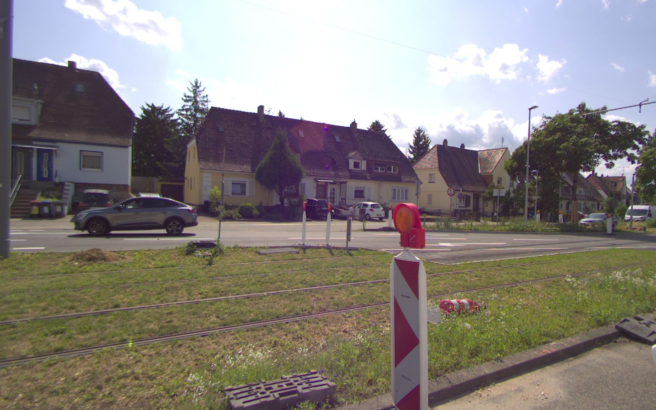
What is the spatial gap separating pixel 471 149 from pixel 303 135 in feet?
92.7

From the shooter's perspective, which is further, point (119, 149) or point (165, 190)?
point (165, 190)

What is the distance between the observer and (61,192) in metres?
21.4

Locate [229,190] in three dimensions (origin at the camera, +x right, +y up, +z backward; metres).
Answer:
(-8.31, 1.19, -29.54)

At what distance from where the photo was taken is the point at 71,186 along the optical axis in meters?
24.1

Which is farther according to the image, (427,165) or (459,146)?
(459,146)

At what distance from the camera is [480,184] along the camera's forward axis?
46638 millimetres

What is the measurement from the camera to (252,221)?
2238cm

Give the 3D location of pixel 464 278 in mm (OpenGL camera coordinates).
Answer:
(3094, -1611, -7937)

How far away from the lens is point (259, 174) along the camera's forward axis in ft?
93.7

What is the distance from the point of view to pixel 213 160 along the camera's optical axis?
2908 cm

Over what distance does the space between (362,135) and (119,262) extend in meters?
34.6

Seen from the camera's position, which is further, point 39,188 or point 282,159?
point 282,159

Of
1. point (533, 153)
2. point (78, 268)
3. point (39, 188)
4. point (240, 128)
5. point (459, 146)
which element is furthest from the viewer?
point (459, 146)

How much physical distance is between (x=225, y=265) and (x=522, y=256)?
31.3ft

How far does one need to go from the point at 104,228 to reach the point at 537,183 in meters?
47.2

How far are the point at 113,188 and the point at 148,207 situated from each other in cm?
1405

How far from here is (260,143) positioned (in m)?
32.6

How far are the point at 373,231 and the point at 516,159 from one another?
67.9 ft

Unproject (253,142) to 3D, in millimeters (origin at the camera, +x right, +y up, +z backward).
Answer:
(-6857, 5574, -32432)

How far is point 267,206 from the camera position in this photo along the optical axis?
31249mm

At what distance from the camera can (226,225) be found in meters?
18.9

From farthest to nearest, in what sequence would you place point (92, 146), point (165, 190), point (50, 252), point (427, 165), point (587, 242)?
point (427, 165)
point (165, 190)
point (92, 146)
point (587, 242)
point (50, 252)
